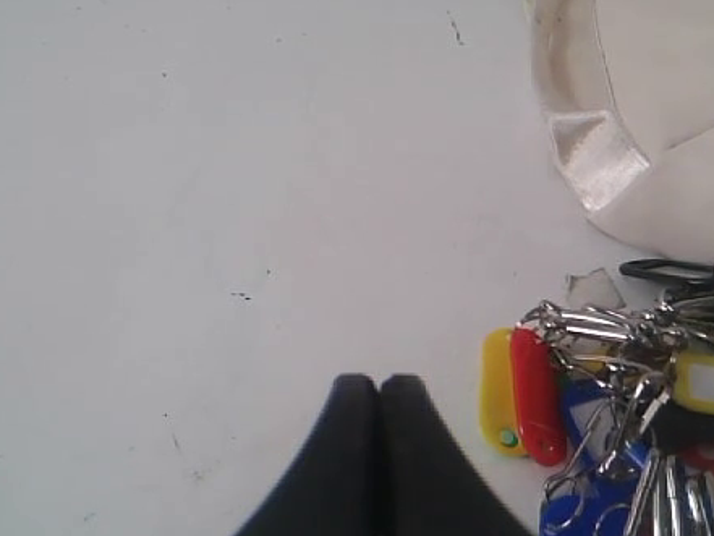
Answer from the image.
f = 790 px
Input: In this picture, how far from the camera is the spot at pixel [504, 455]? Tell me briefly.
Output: Looks like 10.6 inches.
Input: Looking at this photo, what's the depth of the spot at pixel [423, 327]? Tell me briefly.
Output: 12.4 inches, roughly.
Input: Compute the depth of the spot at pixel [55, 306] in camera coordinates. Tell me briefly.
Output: I'd estimate 13.4 inches.
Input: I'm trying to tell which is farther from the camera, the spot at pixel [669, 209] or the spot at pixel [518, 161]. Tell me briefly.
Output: The spot at pixel [518, 161].
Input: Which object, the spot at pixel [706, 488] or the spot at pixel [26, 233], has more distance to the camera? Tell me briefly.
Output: The spot at pixel [26, 233], by depth.
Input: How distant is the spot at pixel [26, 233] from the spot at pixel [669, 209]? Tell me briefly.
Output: Just about 11.1 inches.
